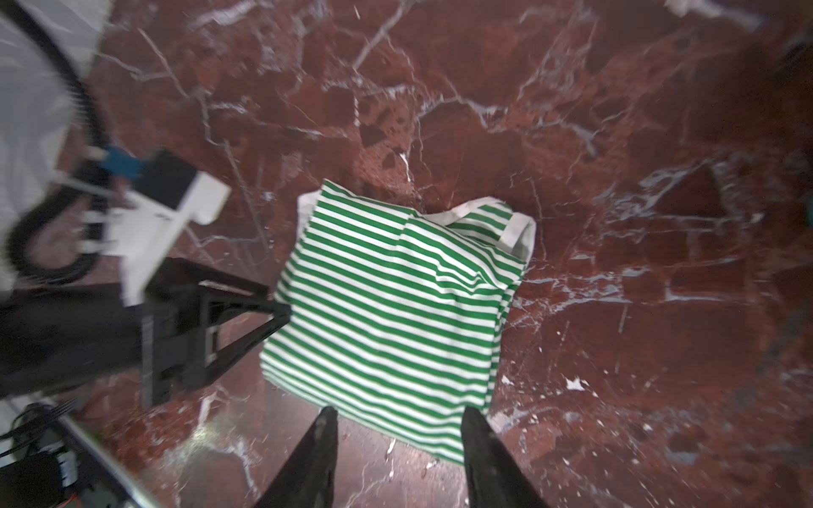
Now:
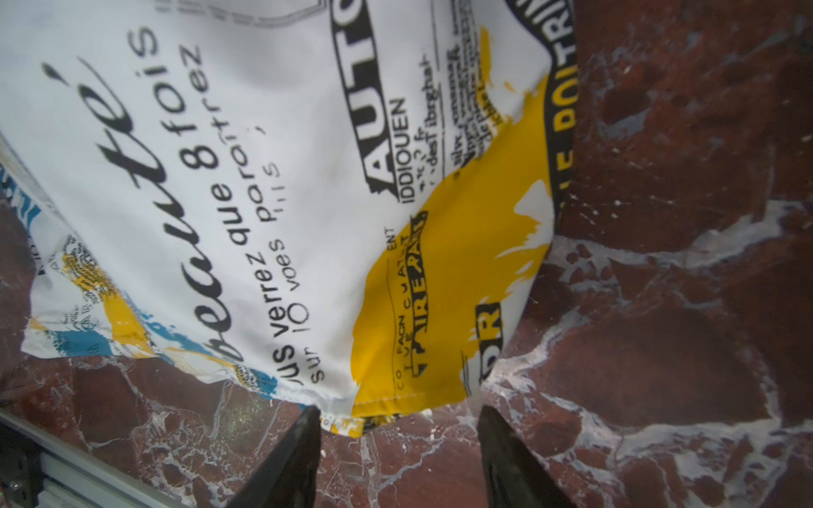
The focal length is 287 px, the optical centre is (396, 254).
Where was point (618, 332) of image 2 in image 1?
out of view
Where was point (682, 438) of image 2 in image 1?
out of view
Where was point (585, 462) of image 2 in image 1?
out of view
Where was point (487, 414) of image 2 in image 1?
on the gripper
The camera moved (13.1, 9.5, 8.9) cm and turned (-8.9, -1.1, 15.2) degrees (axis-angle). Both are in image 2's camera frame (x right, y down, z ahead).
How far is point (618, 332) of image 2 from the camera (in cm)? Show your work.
Match in image 1: out of view, so can't triangulate
Estimated depth ≈ 13.3 cm
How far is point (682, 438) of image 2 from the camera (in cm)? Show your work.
Match in image 1: out of view, so can't triangulate
Estimated depth ≈ 13.1 cm
